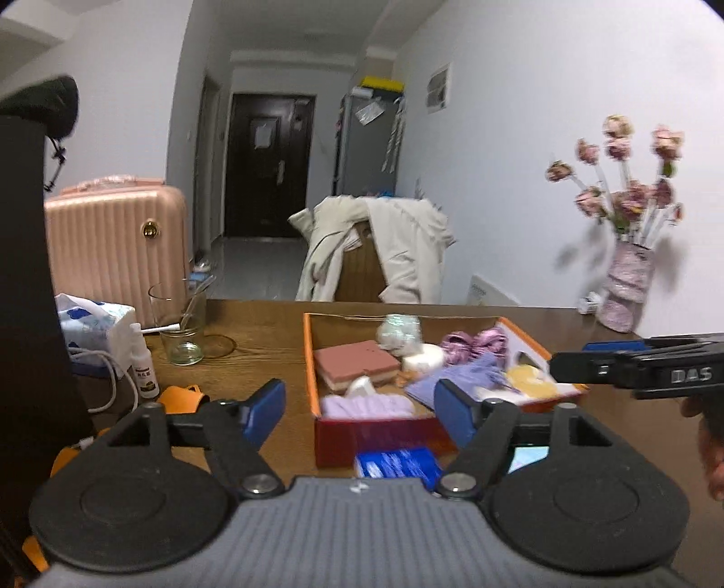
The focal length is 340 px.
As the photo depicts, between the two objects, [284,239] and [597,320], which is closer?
[597,320]

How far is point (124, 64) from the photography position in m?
1.683

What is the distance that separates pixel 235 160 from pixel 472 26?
359.4cm

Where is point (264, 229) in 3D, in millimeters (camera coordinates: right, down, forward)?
(-1346, -1028, 4539)

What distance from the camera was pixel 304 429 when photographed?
353 mm

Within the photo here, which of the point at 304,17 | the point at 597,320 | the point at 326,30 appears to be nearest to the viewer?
the point at 597,320

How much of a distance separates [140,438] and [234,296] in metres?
2.714

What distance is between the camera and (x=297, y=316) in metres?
0.634

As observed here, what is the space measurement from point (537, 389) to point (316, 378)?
0.283m

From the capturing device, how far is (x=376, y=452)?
0.983 feet

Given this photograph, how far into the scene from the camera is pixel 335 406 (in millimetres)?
339

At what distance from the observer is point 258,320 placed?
599 millimetres

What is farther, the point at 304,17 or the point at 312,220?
the point at 304,17

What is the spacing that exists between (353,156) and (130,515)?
313.7 centimetres

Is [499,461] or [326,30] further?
[326,30]

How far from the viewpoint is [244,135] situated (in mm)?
4018

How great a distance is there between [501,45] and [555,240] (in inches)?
42.81

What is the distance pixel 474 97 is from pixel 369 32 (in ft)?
7.217

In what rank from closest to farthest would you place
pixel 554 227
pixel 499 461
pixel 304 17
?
1. pixel 499 461
2. pixel 554 227
3. pixel 304 17

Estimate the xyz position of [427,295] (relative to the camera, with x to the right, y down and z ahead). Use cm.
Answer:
(24.4, -2.7, 122.3)

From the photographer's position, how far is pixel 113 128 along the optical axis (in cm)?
187.9

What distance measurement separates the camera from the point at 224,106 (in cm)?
359.2

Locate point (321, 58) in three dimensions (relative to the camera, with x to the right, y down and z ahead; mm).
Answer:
(-504, -3182, 3552)
